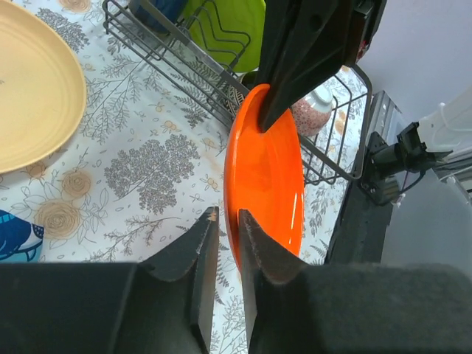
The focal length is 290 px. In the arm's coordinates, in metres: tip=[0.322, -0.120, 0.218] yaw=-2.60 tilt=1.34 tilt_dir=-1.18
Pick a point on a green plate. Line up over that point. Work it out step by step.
Green plate: pixel (240, 15)
Going straight down, the gripper lands at: (227, 214)
Gap right in the picture ~ 0.076 m
Gap up in the picture ~ 0.320 m
Picture right, in the arm's axes = (cos(yaw), sin(yaw)) = (cos(-2.60), sin(-2.60)) = (-0.857, -0.516)
Picture up, in the arm's axes = (-sin(yaw), cos(yaw)) = (0.516, -0.857)
Move = gap right * picture right + gap up * picture up = 0.076 * (-0.857, -0.516) + 0.320 * (0.516, -0.857) = (0.100, -0.313) m
Target = tip + move = (0.322, -0.120) + (0.100, -0.313) = (0.422, -0.433) m
Length of the move = sqrt(0.100**2 + (-0.313)**2) = 0.329 m
Lined up before the move (within 0.02 m)? 0.329 >= 0.02, so no
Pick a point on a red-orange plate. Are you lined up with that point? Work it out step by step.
Red-orange plate: pixel (262, 164)
Going straight down, the gripper lands at: (227, 214)
Gap right in the picture ~ 0.055 m
Gap up in the picture ~ 0.060 m
Picture right, in the arm's axes = (cos(yaw), sin(yaw)) = (cos(-2.60), sin(-2.60)) = (-0.857, -0.516)
Picture up, in the arm's axes = (-sin(yaw), cos(yaw)) = (0.516, -0.857)
Move = gap right * picture right + gap up * picture up = 0.055 * (-0.857, -0.516) + 0.060 * (0.516, -0.857) = (-0.016, -0.080) m
Target = tip + move = (0.322, -0.120) + (-0.016, -0.080) = (0.306, -0.200) m
Length of the move = sqrt((-0.016)**2 + (-0.080)**2) = 0.082 m
Lined up (within 0.02 m)? 0.082 >= 0.02, so no
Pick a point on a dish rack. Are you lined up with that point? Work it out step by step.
Dish rack: pixel (205, 81)
Going straight down, the gripper lands at: (227, 214)
Gap right in the picture ~ 0.077 m (measured in the arm's xy plane; from this camera angle, the point appears left of the landing spot)
Gap up in the picture ~ 0.282 m
Picture right, in the arm's axes = (cos(yaw), sin(yaw)) = (cos(-2.60), sin(-2.60)) = (-0.857, -0.516)
Picture up, in the arm's axes = (-sin(yaw), cos(yaw)) = (0.516, -0.857)
Move = gap right * picture right + gap up * picture up = 0.077 * (-0.857, -0.516) + 0.282 * (0.516, -0.857) = (0.080, -0.281) m
Target = tip + move = (0.322, -0.120) + (0.080, -0.281) = (0.402, -0.401) m
Length of the move = sqrt(0.080**2 + (-0.281)**2) = 0.292 m
Lined up (within 0.02 m)? 0.292 >= 0.02, so no
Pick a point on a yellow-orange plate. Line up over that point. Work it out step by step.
Yellow-orange plate: pixel (43, 95)
Going straight down, the gripper lands at: (227, 214)
Gap right in the picture ~ -0.118 m
Gap up in the picture ~ 0.163 m
Picture right, in the arm's axes = (cos(yaw), sin(yaw)) = (cos(-2.60), sin(-2.60)) = (-0.857, -0.516)
Picture up, in the arm's axes = (-sin(yaw), cos(yaw)) = (0.516, -0.857)
Move = gap right * picture right + gap up * picture up = -0.118 * (-0.857, -0.516) + 0.163 * (0.516, -0.857) = (0.185, -0.079) m
Target = tip + move = (0.322, -0.120) + (0.185, -0.079) = (0.507, -0.199) m
Length of the move = sqrt(0.185**2 + (-0.079)**2) = 0.201 m
Lined up before the move (within 0.02 m)? 0.201 >= 0.02, so no
